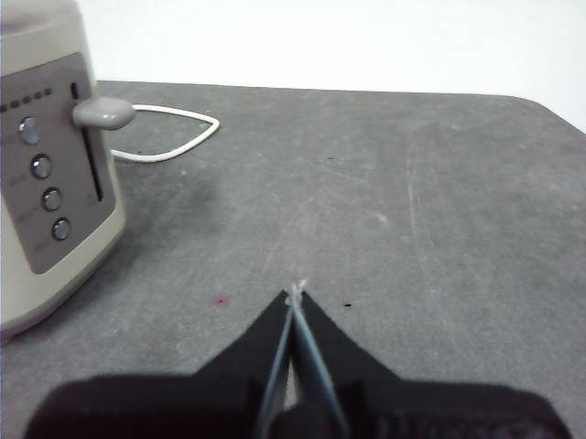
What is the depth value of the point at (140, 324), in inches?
The camera is 10.5 in from the point at (140, 324).
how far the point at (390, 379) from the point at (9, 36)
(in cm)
It comes to 22.6 cm.
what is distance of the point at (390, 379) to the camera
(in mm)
That's 80 mm.
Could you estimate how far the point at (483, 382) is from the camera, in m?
I'd say 0.242 m.
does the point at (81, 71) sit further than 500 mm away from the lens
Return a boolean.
false
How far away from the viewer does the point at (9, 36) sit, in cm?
Maybe 19.5 cm.
